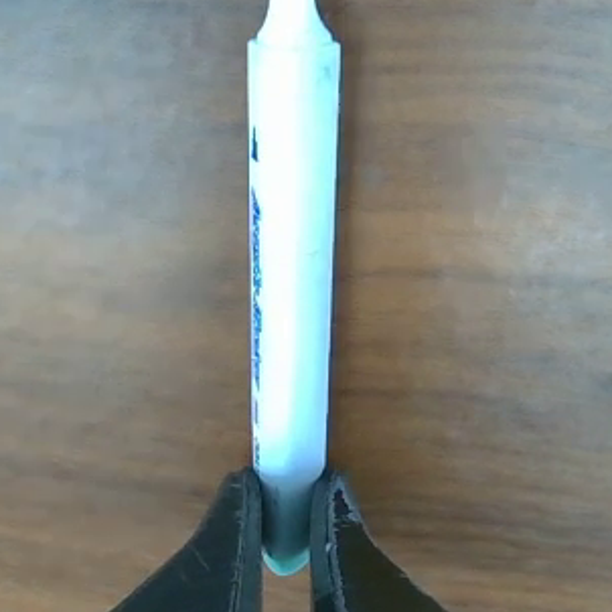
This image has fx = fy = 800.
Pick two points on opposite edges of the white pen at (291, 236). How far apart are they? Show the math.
Real size ≈ 1.2 cm
Edge pixels: (250, 236), (333, 236)
Size in pixels = 333 − 250 = 83 px
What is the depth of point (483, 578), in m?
0.16
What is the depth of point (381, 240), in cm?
12.8
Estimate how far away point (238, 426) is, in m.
0.15
